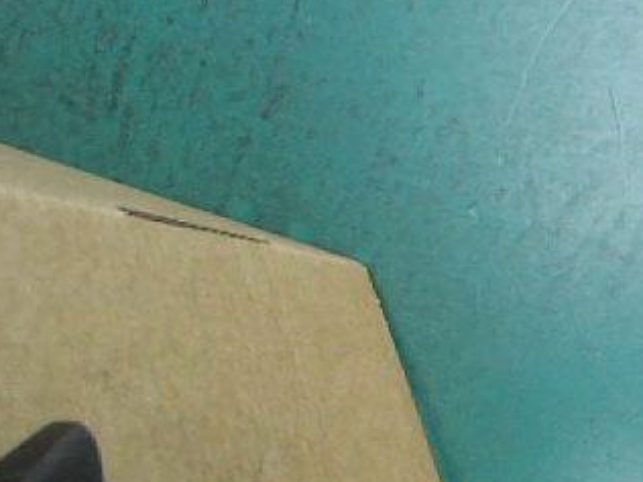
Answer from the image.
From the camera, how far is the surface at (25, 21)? The depth is 0.334 metres.
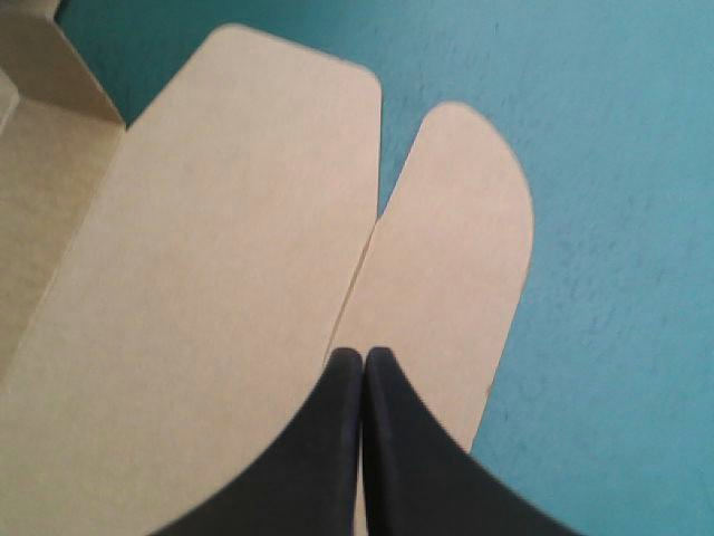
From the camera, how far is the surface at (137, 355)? The depth is 0.346 metres.
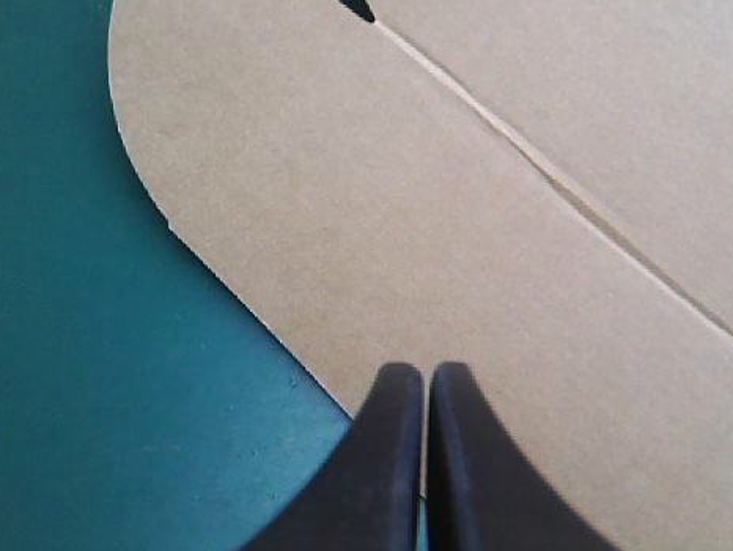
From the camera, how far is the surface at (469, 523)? The depth is 0.078 metres.
